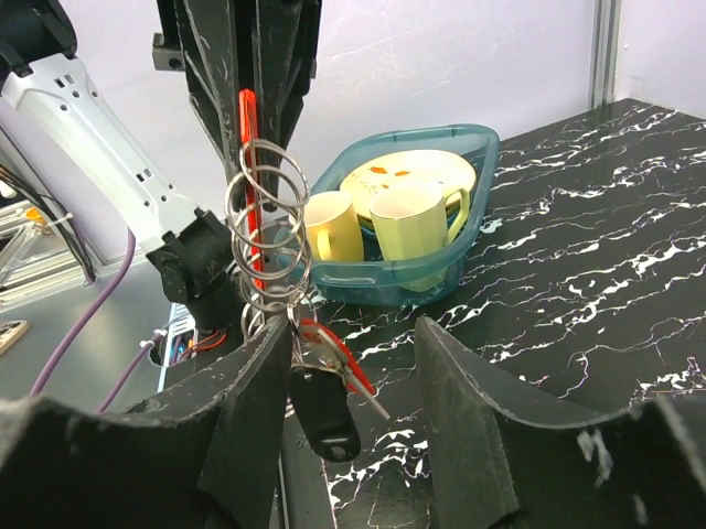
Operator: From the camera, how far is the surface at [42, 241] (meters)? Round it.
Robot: 0.96 m.
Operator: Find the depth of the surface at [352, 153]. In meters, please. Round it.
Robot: 0.72 m.
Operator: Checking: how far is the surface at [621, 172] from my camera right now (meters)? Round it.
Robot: 0.62 m.
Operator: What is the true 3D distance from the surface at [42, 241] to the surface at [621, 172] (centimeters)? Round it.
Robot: 115 cm.
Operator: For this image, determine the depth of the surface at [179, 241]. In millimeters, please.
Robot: 455 mm.
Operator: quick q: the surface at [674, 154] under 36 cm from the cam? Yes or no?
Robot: No.
